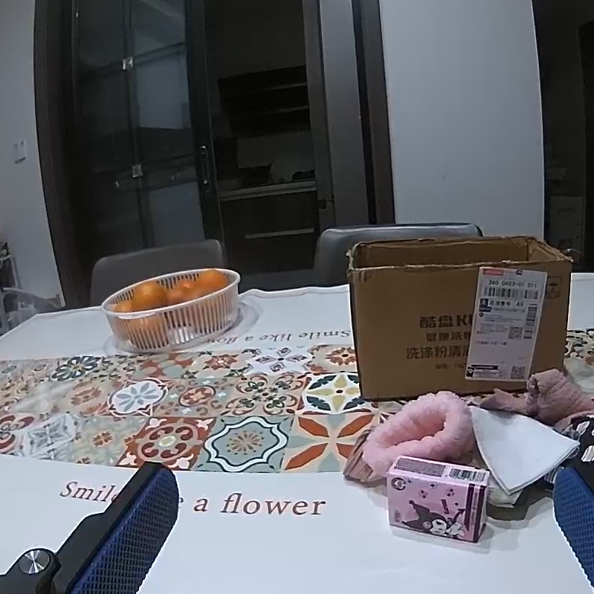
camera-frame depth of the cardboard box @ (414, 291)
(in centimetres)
44.6 cm
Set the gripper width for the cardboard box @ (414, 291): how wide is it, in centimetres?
22.5 cm
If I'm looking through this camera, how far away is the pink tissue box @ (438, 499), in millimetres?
299 mm
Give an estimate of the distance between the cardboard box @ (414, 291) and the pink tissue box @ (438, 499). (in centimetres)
21.5 cm
